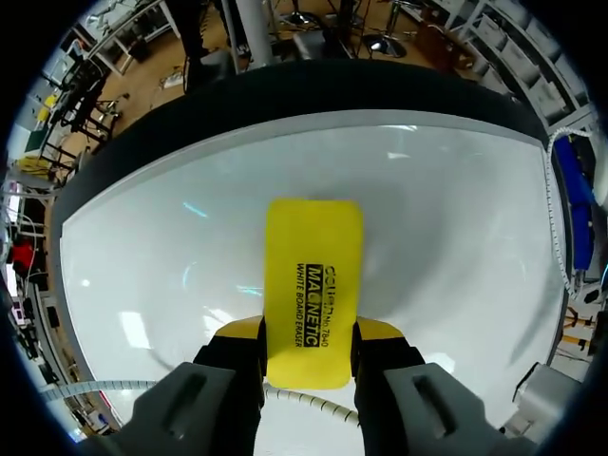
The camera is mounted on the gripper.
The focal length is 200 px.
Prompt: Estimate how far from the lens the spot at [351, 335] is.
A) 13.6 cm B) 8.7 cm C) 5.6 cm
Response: B) 8.7 cm

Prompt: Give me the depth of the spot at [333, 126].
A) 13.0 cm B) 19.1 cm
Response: A) 13.0 cm

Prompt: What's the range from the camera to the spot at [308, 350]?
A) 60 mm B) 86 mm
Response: B) 86 mm

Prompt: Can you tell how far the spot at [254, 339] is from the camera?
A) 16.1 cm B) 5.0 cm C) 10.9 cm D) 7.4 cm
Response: D) 7.4 cm

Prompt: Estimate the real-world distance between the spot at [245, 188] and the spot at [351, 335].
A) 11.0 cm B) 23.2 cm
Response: A) 11.0 cm

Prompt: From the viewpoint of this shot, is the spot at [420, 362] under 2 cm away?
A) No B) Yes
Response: A) No

